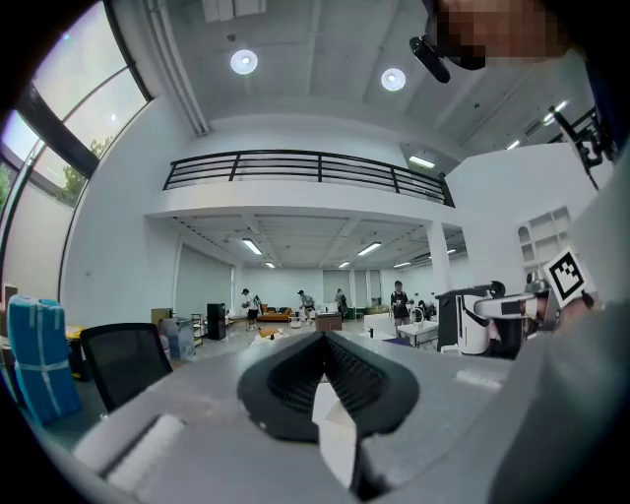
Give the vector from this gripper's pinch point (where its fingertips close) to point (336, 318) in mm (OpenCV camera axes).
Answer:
(489, 1765, 4077)

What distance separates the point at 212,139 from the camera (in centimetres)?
238.0

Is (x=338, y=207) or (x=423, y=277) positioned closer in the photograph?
(x=338, y=207)

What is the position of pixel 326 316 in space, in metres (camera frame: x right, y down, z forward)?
(0.204, 1.743, 4.166)

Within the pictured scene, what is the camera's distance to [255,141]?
2474 millimetres

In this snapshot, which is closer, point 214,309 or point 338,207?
point 338,207

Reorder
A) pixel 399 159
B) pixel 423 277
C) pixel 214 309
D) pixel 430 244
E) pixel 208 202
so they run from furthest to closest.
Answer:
1. pixel 423 277
2. pixel 214 309
3. pixel 399 159
4. pixel 430 244
5. pixel 208 202

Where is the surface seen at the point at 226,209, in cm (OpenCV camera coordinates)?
(-136.0, -70.7, 192.2)

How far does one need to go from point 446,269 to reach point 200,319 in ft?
18.052

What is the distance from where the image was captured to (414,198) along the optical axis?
2.305 m

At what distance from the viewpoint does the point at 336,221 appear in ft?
9.650

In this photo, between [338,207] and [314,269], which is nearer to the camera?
[338,207]

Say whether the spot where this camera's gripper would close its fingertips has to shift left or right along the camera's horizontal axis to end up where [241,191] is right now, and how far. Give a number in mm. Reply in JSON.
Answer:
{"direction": "left", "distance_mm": 1143}

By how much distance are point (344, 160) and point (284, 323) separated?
573.4 centimetres

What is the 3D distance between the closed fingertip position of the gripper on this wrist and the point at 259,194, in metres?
2.242

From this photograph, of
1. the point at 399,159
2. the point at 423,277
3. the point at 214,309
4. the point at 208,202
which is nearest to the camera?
the point at 208,202

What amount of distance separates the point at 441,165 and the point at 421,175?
8.599ft

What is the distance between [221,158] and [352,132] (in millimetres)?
2969

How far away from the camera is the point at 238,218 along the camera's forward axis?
2613mm

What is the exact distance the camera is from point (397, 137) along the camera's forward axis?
9.586 ft

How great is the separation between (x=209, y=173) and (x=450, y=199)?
16.358 feet

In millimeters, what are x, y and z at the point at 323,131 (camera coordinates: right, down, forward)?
(91, -2834, 2749)

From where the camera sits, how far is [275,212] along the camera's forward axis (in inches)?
83.49

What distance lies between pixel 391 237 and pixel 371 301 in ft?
10.577

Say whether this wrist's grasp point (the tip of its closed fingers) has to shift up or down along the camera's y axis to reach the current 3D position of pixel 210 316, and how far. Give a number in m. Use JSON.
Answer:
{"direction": "down", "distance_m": 1.576}

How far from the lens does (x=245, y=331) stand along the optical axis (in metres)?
4.325

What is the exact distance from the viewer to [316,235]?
351.4 cm
